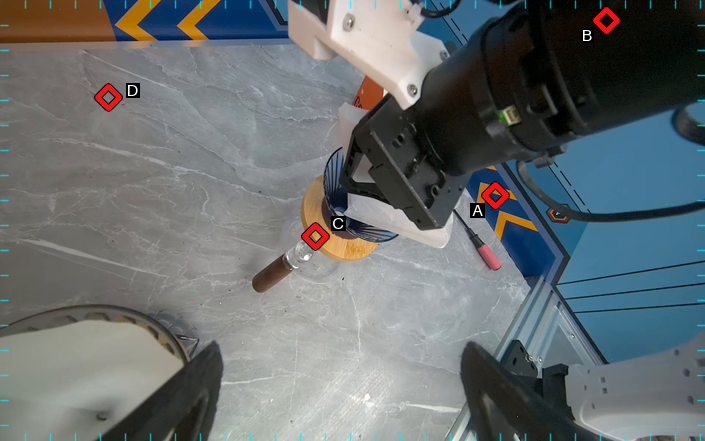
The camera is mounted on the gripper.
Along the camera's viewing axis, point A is 63.4 centimetres out.
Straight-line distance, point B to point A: 63.8 centimetres.
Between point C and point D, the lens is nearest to point C.
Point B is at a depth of 7.6 centimetres.
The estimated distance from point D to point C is 34.1 centimetres.
